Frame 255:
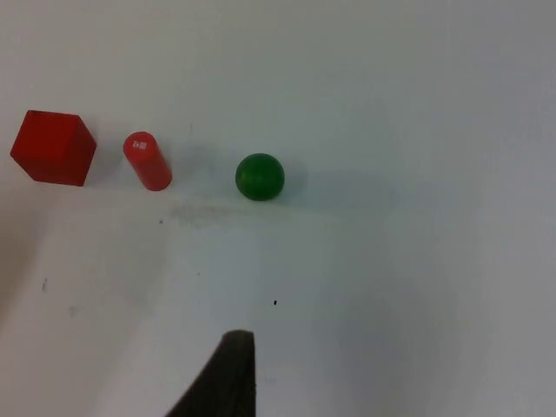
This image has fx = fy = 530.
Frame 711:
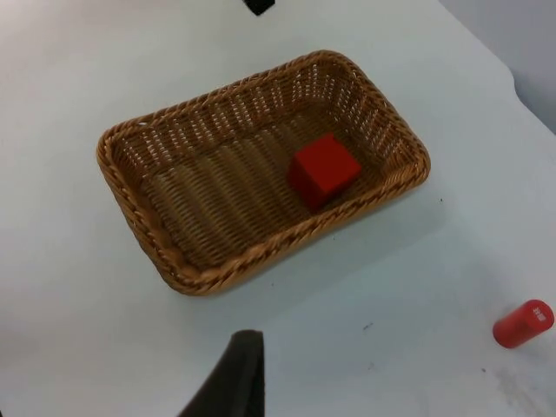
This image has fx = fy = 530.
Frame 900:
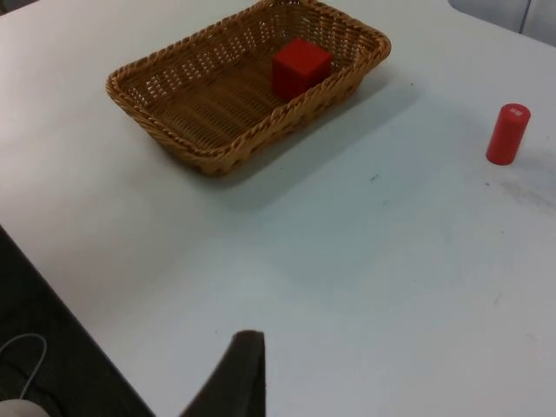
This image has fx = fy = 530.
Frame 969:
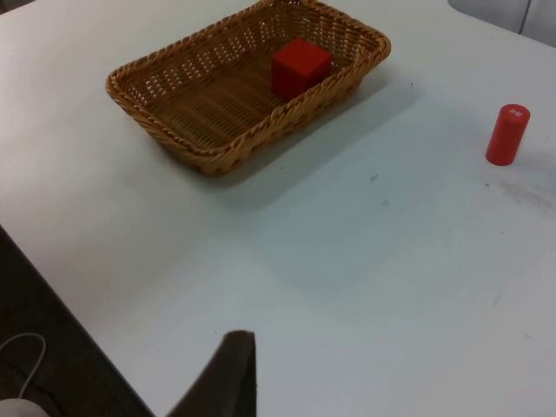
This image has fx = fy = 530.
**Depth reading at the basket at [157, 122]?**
534 mm

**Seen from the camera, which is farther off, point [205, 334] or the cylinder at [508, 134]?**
the cylinder at [508, 134]

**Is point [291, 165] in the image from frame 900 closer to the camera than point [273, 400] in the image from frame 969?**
nope

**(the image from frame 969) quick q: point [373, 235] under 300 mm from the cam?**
nope

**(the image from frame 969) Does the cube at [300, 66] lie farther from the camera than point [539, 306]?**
yep

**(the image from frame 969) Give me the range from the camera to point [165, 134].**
524 mm

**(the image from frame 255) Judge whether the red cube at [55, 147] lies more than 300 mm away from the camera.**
yep

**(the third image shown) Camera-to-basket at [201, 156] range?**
506 mm

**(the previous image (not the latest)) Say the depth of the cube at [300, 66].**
585 mm

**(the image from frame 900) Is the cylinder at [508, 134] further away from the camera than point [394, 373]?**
yep

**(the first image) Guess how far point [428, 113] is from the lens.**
525 mm

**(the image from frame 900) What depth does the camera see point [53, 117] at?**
651 mm

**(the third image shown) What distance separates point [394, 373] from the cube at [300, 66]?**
343 mm

